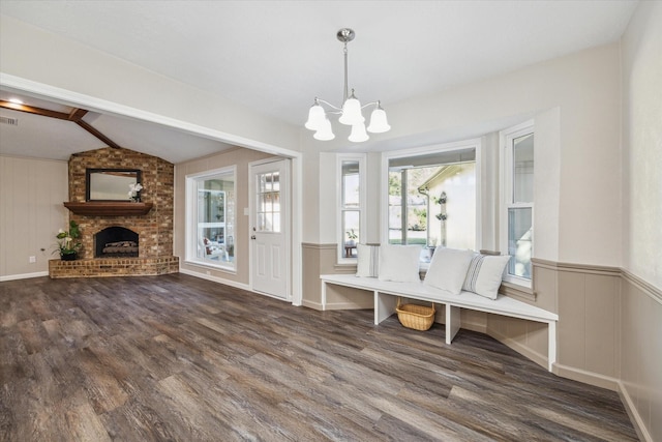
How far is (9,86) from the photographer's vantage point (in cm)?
171

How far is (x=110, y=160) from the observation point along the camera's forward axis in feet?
18.9

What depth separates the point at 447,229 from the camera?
3312mm

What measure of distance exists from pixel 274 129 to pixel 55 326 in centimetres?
320

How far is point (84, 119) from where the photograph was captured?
458 cm

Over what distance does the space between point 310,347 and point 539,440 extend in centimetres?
170

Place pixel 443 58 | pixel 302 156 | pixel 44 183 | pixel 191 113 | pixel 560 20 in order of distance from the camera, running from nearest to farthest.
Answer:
1. pixel 560 20
2. pixel 443 58
3. pixel 191 113
4. pixel 302 156
5. pixel 44 183

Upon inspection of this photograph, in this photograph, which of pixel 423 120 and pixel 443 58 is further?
pixel 423 120

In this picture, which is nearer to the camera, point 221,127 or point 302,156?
point 221,127

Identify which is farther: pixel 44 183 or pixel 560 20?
pixel 44 183

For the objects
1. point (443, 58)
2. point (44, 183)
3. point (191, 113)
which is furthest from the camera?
point (44, 183)

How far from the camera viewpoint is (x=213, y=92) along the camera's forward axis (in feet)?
9.01

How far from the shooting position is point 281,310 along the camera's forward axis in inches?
144

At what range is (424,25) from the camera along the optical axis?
5.94ft

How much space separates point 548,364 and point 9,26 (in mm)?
4331

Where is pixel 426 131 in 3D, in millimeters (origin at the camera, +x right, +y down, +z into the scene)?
(962, -894, 2848)

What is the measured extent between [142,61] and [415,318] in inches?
132

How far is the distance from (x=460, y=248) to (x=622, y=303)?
140 centimetres

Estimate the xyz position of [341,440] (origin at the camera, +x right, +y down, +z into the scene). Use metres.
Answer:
(0.06, 1.18, 1.52)

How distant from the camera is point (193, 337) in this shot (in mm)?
2793

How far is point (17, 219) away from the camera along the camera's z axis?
17.6ft

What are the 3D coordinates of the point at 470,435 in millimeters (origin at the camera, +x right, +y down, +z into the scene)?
(767, 1180, 1561)

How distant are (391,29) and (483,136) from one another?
1646mm
